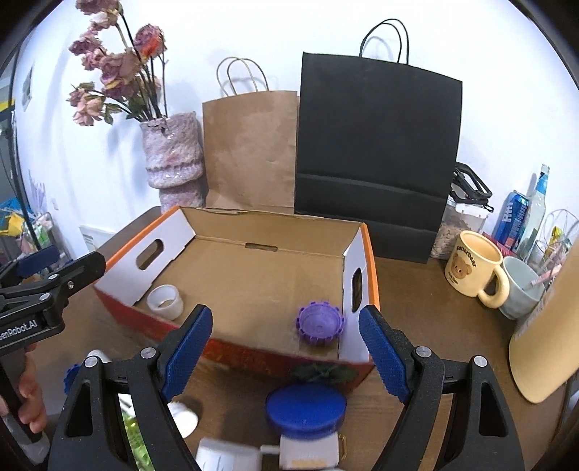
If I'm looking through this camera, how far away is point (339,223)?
That's 325 millimetres.
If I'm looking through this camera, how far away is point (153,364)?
That's 61 millimetres.
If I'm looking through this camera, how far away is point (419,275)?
That's 323 millimetres.
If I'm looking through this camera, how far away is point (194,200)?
That's 454 millimetres.
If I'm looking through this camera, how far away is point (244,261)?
That's 350 millimetres.
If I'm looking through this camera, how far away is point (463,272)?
That's 269 millimetres.
